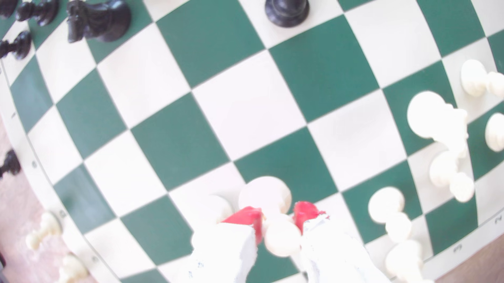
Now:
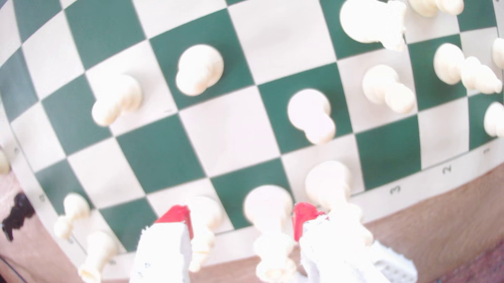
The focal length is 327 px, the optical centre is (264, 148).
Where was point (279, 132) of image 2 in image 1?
[362, 227]
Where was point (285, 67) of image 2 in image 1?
[364, 173]
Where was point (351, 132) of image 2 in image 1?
[421, 214]
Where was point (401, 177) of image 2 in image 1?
[462, 237]
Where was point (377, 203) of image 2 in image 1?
[443, 262]
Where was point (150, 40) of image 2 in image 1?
[232, 164]
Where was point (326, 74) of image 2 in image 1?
[398, 171]
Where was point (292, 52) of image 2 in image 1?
[368, 159]
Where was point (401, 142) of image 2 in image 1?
[461, 210]
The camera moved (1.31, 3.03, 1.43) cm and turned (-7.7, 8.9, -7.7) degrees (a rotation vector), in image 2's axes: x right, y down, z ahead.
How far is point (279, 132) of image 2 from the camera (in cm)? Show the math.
Same point in image 1: (362, 227)
Lens distortion: too large to triangulate
Depth: about 14.5 cm
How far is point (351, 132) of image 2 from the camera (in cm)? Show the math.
Same point in image 1: (421, 214)
Lens distortion: too large to triangulate
Depth: about 14.8 cm
